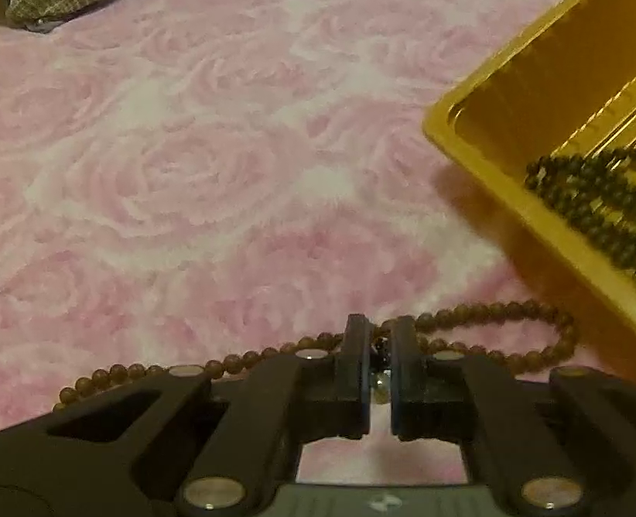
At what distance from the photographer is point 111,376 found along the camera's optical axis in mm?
220

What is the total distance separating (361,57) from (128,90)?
0.18 metres

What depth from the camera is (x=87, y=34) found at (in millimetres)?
480

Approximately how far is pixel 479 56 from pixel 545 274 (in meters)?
0.25

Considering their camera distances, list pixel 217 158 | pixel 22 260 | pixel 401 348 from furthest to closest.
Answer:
1. pixel 217 158
2. pixel 22 260
3. pixel 401 348

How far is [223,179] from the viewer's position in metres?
0.32

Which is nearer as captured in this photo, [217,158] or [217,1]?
[217,158]

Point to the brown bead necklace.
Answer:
(476,321)

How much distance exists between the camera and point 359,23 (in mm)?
477

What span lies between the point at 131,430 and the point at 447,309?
0.18m

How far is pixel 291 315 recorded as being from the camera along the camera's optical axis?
0.812ft

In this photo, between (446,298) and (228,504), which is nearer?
(228,504)

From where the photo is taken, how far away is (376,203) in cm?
30.0

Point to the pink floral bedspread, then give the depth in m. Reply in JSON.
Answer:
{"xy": [90, 178], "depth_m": 0.321}

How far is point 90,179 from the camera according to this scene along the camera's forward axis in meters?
0.32

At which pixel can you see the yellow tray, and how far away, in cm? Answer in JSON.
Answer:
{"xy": [553, 62], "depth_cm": 29.0}

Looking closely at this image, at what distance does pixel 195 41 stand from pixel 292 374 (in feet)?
1.38

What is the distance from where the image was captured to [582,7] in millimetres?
280

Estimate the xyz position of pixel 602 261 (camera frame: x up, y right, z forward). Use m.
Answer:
(-0.003, 0.108, 0.203)

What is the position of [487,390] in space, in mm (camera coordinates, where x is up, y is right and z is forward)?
(-22, 27, 89)
